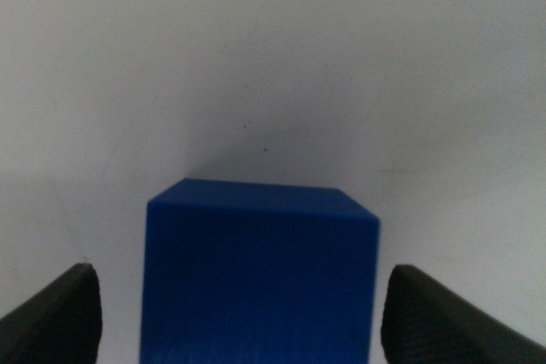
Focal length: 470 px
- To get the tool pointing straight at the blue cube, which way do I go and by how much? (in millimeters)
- 4 mm to the right / 16 mm up
